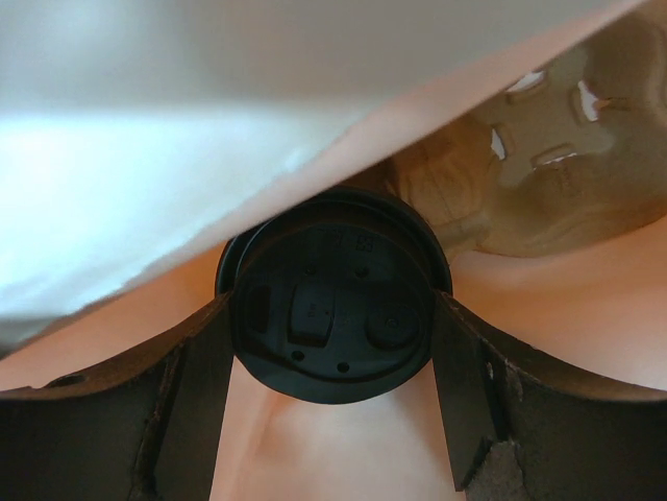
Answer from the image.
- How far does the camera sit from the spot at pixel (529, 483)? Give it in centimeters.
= 7.5
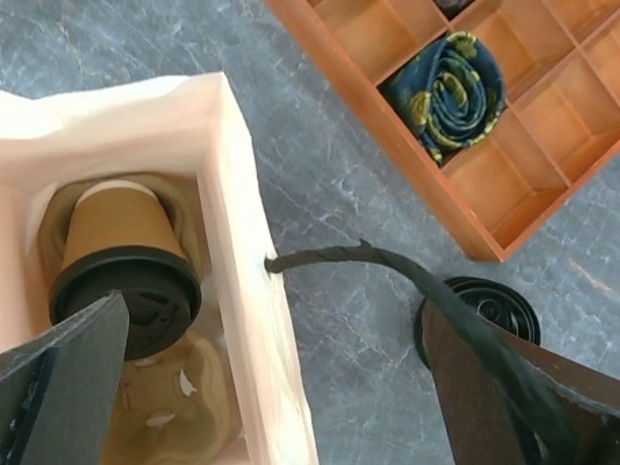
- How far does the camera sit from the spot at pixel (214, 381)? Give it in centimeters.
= 39.8
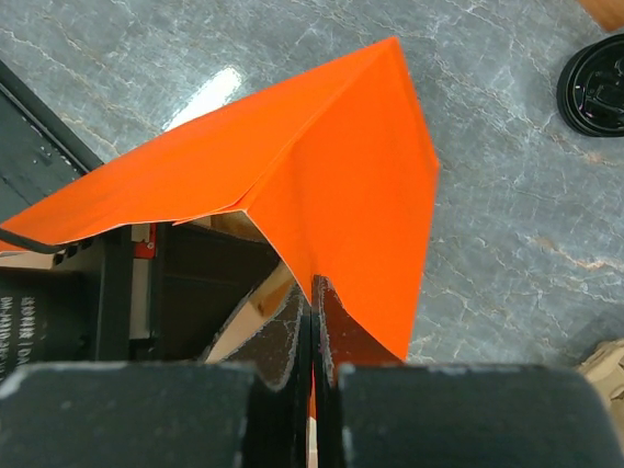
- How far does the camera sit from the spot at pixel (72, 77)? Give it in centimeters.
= 42.9
